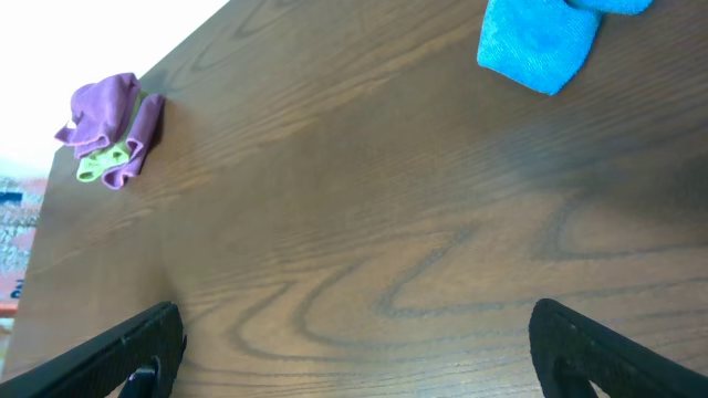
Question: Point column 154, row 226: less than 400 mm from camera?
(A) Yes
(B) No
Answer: (B)

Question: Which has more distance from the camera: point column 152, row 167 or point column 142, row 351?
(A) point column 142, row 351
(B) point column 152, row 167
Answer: (B)

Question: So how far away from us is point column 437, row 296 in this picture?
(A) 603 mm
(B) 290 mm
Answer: (B)

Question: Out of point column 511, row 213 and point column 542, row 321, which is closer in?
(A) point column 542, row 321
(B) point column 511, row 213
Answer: (A)

